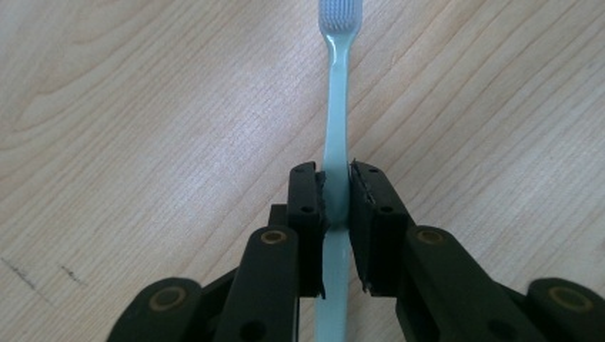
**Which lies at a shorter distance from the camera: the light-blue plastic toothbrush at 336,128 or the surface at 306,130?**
light-blue plastic toothbrush at 336,128

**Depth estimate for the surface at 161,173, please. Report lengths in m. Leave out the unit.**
0.144

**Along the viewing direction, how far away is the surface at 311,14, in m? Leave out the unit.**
0.128

